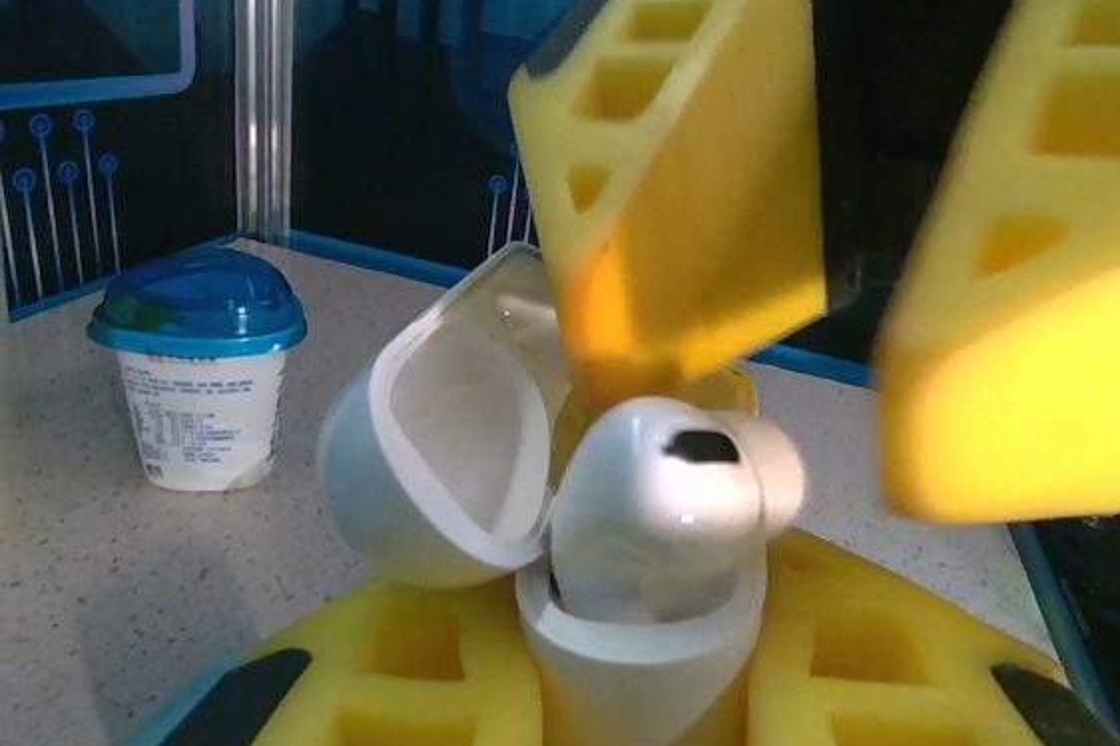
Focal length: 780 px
Query: With the gripper at the image centre, which of its sides is more likely to bump the lid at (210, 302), right or left?
Result: left
Query: Moving straight from the camera at a steady speed, which of the white earbud at (674, 491) or the lid would be reached sooner?
Result: the white earbud
Query: From the camera's view, to catch the white earbud at (674, 491) before it topples sideways into the lid, put the support on its right or left side?
Result: left
Query: At a constant speed, which of the white earbud at (674, 491) or the lid would the camera reach sooner if heading straight for it?
Result: the white earbud
